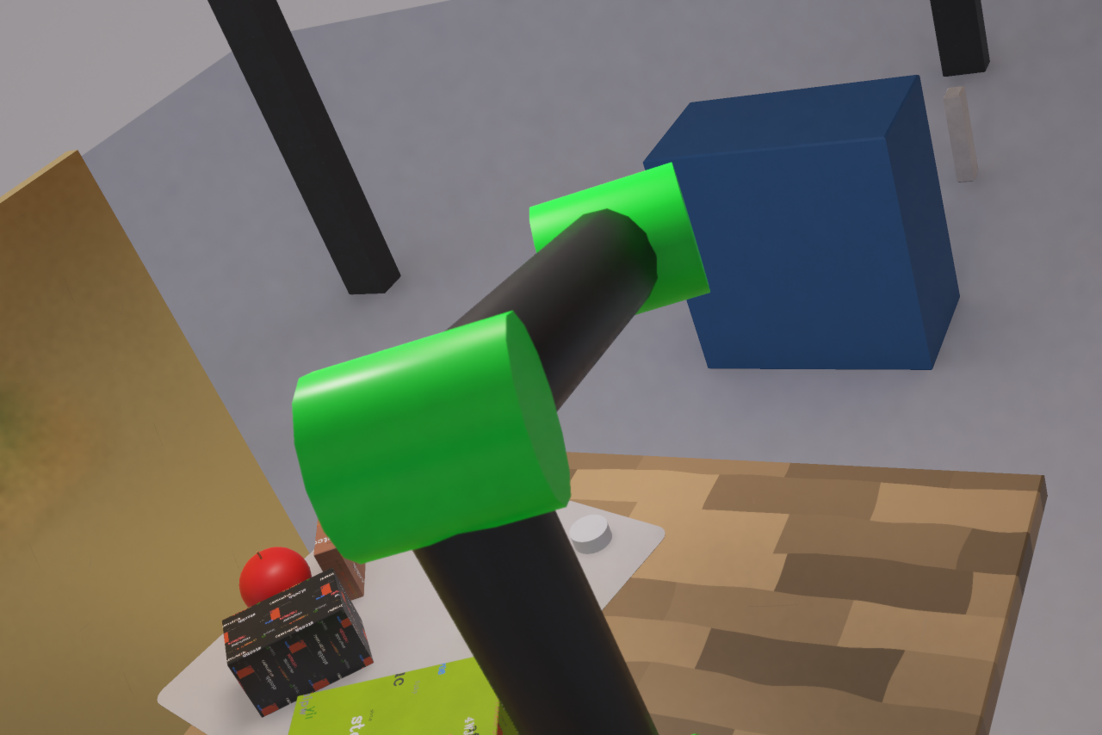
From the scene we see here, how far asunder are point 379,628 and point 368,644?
2.1 cm

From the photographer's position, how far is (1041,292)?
2.60 metres

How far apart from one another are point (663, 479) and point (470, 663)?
1.077ft

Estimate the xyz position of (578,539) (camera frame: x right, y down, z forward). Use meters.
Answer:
(0.027, 0.172, 1.243)

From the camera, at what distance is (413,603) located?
1271 mm

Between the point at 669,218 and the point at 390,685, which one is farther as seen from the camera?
the point at 390,685

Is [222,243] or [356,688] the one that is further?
[222,243]

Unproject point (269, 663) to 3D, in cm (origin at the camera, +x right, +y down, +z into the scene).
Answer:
(-26.8, 28.2, 117.8)

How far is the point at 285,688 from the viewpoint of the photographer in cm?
119.6

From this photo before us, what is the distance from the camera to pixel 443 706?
3.421ft

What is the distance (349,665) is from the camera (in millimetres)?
1208

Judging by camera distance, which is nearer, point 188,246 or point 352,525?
point 352,525

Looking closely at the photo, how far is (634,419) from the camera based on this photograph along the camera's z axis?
2.71m

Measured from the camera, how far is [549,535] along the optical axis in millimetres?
639

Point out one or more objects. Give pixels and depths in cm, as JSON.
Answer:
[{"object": "cap", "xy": [591, 534], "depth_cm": 124.3}]

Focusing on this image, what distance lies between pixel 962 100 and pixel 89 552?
2308mm

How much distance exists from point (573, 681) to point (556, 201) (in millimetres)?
362

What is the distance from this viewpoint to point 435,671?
108.1cm
